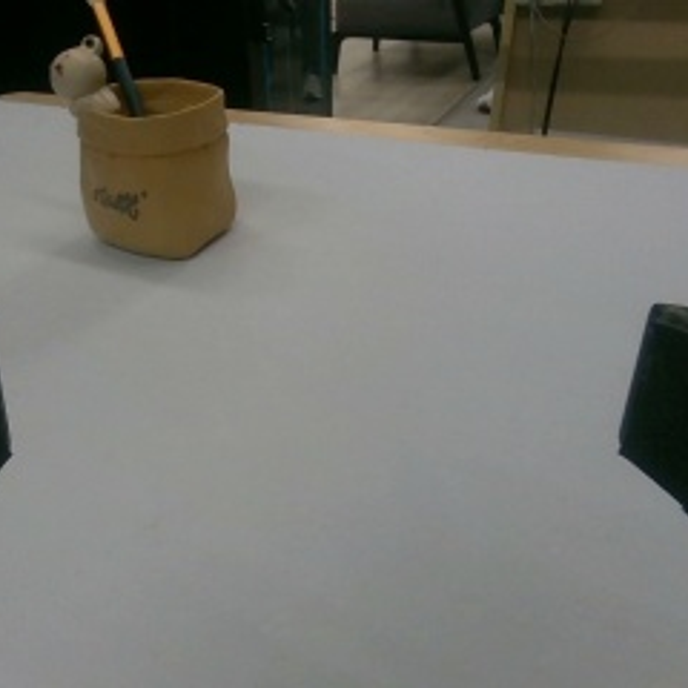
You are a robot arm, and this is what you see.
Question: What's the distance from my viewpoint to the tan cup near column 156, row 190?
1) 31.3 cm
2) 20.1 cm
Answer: 1

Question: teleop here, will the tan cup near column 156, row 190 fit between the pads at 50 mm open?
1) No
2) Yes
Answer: 1

